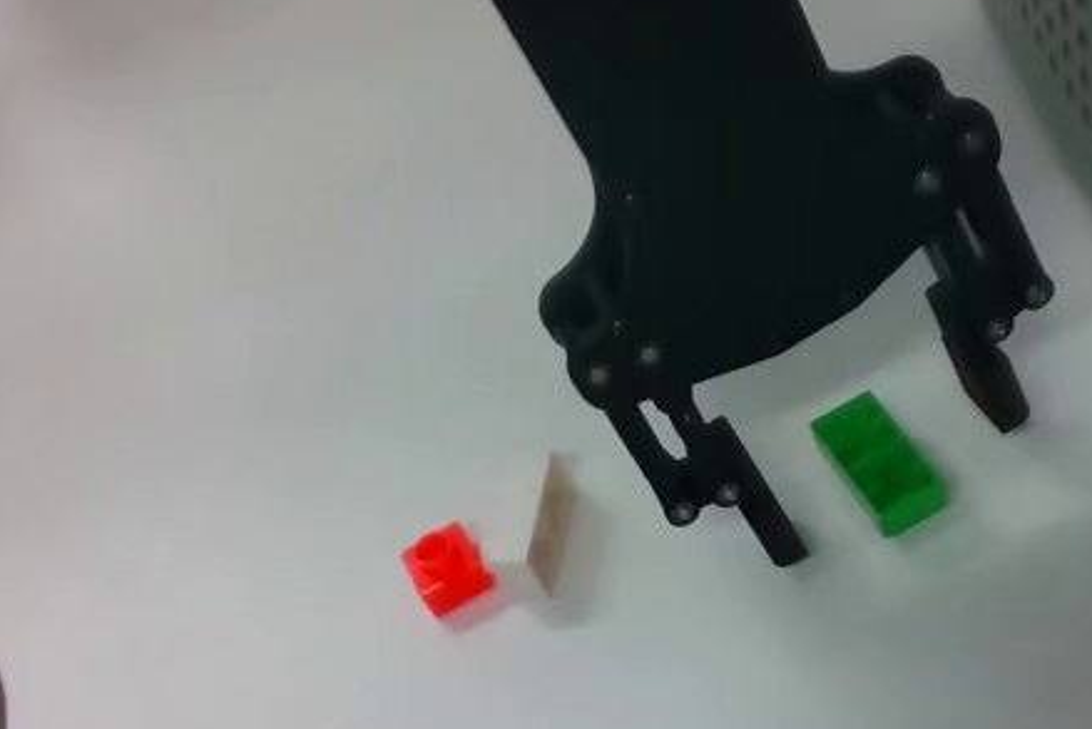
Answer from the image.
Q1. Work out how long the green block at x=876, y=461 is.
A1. 3.2 centimetres

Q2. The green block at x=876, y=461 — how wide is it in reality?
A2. 1.6 centimetres

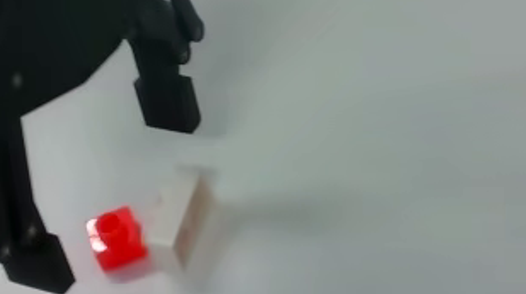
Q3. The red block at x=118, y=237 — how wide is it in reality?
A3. 1.7 centimetres

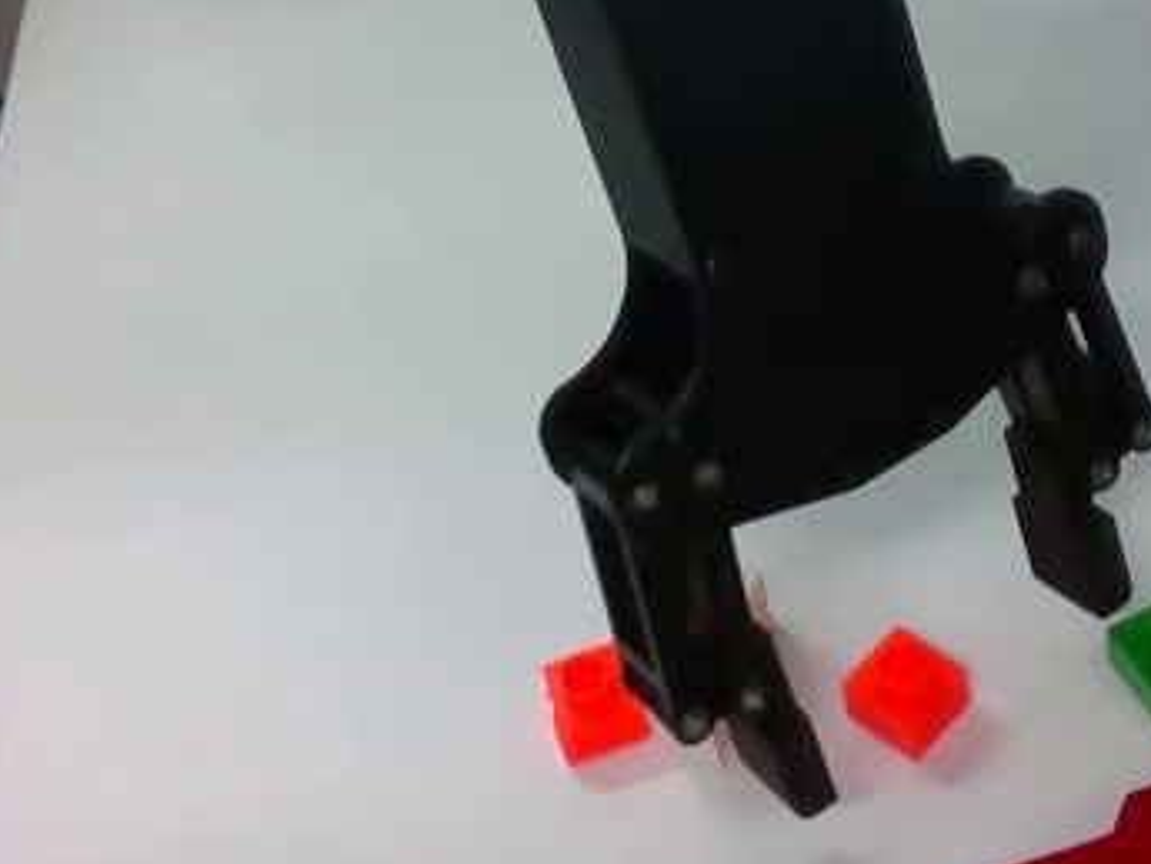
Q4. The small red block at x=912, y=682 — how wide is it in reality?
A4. 1.9 centimetres

